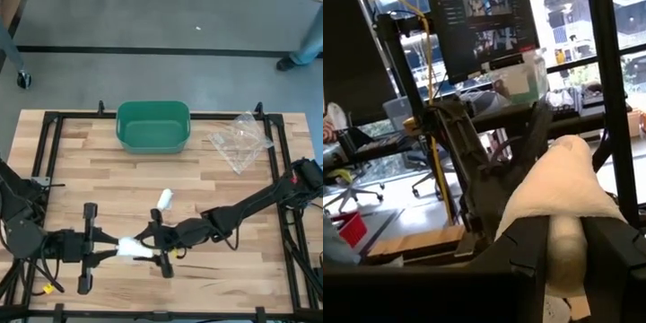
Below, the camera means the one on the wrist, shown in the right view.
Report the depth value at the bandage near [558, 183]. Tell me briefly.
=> 0.09 m.
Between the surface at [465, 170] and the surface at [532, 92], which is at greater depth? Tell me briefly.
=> The surface at [532, 92] is farther.
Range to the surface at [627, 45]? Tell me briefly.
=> Close to 2.89 m.
